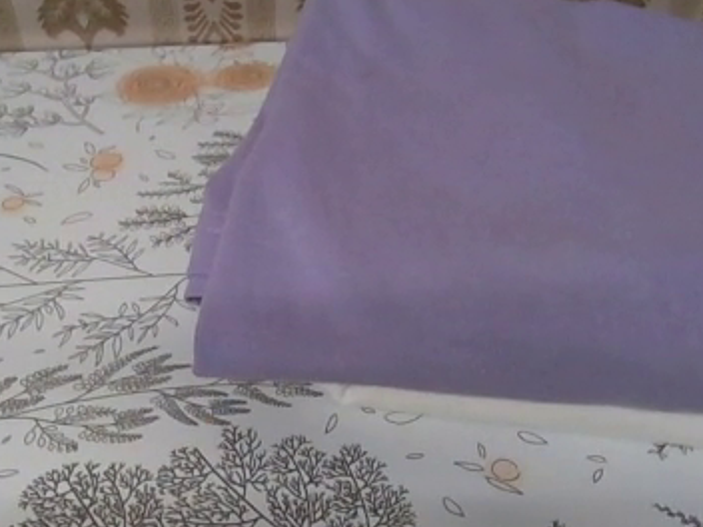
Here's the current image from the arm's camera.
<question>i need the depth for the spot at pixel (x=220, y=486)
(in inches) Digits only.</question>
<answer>8.0</answer>
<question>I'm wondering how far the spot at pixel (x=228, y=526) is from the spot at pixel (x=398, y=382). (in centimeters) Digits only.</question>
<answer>5.8</answer>
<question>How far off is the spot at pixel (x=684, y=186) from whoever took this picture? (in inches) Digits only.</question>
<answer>9.3</answer>
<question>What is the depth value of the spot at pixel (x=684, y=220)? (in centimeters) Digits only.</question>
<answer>21.8</answer>
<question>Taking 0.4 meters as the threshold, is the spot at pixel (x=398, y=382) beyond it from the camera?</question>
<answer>No.</answer>
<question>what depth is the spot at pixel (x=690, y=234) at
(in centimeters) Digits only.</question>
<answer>21.2</answer>
